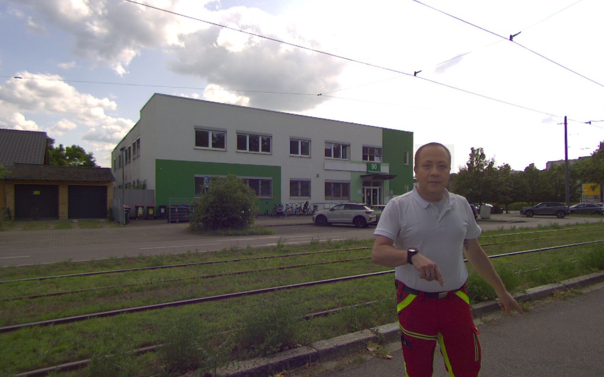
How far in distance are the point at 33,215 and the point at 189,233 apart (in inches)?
543

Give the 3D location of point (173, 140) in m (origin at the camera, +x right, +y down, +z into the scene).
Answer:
(-10.00, -3.60, 27.79)

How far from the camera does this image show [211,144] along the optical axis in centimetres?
3472

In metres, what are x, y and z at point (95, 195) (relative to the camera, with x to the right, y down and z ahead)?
(-14.65, 0.51, 25.04)

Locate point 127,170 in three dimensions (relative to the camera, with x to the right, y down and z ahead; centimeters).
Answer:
(-1853, -186, 3779)

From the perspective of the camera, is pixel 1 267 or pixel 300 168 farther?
pixel 300 168

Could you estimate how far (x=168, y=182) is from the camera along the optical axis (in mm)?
27453

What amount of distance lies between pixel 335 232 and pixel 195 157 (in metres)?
16.3

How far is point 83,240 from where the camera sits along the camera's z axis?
13.7m

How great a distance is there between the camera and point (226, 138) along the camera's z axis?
30.2 meters

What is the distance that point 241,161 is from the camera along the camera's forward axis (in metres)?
31.0

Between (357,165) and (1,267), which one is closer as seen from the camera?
(1,267)

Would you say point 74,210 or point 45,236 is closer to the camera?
point 45,236

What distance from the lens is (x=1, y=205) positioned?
68.7 feet

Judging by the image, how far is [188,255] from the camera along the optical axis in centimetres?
877

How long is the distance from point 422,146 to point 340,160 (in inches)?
1389

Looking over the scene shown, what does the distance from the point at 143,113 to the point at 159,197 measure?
307 inches

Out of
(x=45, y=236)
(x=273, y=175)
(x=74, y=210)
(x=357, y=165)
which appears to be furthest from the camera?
(x=357, y=165)

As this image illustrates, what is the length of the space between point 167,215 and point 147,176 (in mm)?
7191

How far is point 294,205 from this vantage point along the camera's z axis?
3405 cm

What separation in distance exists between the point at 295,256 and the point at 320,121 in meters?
28.0

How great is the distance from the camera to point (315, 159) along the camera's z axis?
35.4m

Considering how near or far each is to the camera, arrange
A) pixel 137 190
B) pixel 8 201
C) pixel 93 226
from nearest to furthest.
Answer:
pixel 93 226 → pixel 8 201 → pixel 137 190
